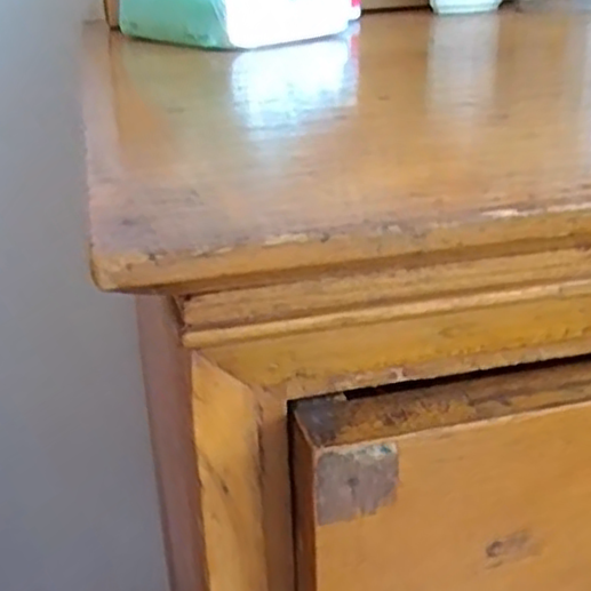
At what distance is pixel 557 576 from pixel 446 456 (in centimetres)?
6.5

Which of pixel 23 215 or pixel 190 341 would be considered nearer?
pixel 190 341

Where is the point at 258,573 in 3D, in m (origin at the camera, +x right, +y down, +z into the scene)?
(-0.011, 0.084, 0.246)

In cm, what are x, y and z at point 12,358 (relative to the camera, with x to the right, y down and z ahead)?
(-37.4, 8.3, 103.5)

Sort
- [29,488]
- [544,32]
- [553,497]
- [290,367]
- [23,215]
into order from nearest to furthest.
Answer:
[290,367]
[553,497]
[544,32]
[23,215]
[29,488]

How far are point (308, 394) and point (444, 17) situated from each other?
18.59 inches

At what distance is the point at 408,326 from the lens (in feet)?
0.71

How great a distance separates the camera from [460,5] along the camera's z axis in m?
0.61

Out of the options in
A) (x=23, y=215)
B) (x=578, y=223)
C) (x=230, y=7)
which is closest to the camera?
(x=578, y=223)

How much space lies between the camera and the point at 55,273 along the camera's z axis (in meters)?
1.01

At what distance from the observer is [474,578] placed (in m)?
0.25

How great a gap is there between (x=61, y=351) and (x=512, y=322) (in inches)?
35.77

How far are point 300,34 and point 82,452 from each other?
774 millimetres

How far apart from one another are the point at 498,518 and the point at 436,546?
0.066 ft

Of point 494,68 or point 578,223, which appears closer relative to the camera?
point 578,223

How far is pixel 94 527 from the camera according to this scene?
3.589 ft

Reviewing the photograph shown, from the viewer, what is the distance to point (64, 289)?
3.349ft

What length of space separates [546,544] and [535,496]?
0.02 m

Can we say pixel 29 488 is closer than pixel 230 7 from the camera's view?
No

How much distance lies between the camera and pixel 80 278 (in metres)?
1.02

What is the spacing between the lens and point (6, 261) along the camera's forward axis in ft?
3.20

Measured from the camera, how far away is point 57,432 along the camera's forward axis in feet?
3.55

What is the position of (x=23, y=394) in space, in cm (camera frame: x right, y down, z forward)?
(-36.5, 13.3, 105.4)
